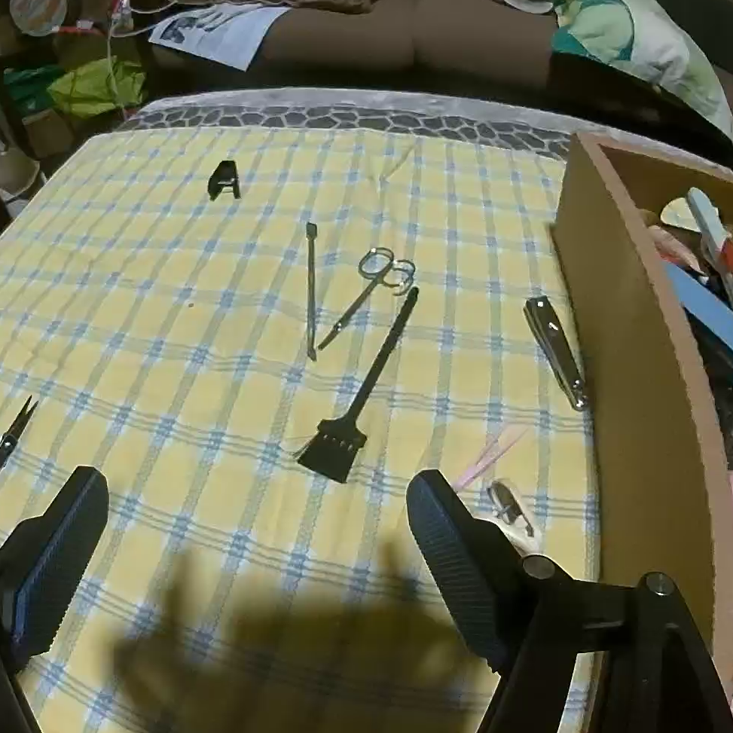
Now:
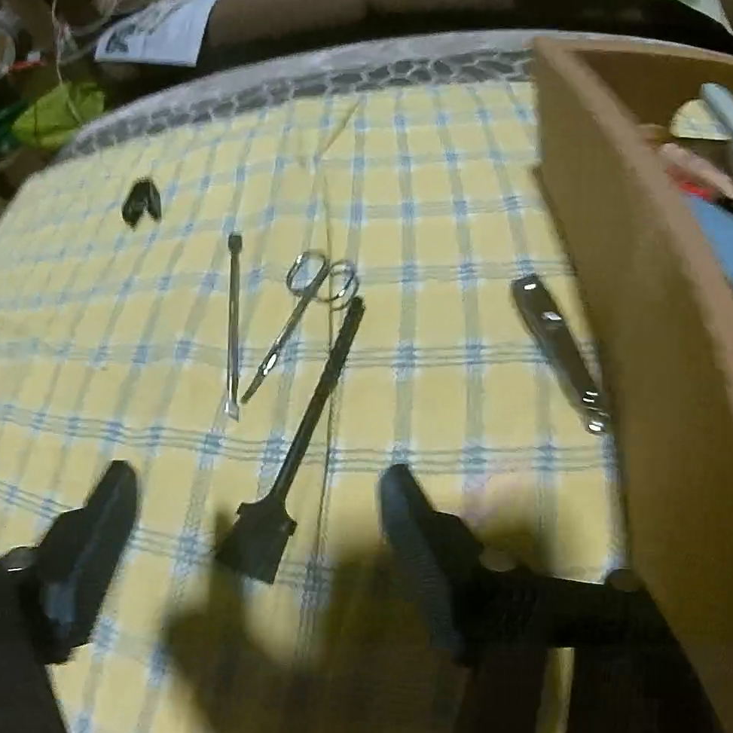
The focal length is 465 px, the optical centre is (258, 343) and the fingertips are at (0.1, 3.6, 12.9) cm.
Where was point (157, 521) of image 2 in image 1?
[244, 429]
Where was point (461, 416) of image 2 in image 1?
[486, 383]
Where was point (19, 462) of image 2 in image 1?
[91, 373]
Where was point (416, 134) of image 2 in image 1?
[462, 179]
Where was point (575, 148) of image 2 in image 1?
[587, 216]
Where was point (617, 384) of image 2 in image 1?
[595, 381]
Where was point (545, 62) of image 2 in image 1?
[582, 149]
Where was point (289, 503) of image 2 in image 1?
[360, 423]
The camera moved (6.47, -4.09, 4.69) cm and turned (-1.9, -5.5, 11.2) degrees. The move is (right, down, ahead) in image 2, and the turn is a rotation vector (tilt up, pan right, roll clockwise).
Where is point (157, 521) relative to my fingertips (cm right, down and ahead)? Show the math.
Match in image 1: (244, 429)
Lens distortion: small
Corrected for the turn = (244, 429) rotated by (1.9, 5.5, -11.2) degrees = (304, 410)
Parallax in x = 304 - 157 = 147 px
Pixels from centre = 304 - 258 = 46 px
Depth = (focal length · move right - pixels from centre · move ahead) / parallax = (465 · 6.47 - 46 · 4.69) / 147 = (3008.55 - 215.74) / 147 = 2792.81 / 147 = 19.0 cm
Right of the camera ≈ -4.4 cm
Down from the camera ≈ 7.8 cm
Offset = (right, down, depth) - fingertips = (-4.4, 7.8, 19.0) - (0.1, 3.6, 12.9) = (-4.5, 4.2, 6.1) cm
Between the fingers? no
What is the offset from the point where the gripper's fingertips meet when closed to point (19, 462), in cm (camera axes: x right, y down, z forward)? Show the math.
Match in image 1: (91, 373)
Lens distortion: too large to triangulate
Depth by eye ≈ 23.1 cm
Right of the camera ≈ -13.5 cm
Down from the camera ≈ 6.7 cm
Offset = (right, down, depth) - fingertips = (-13.5, 6.7, 23.1) - (0.1, 3.6, 12.9) = (-13.6, 3.1, 10.2) cm
Between the fingers? no
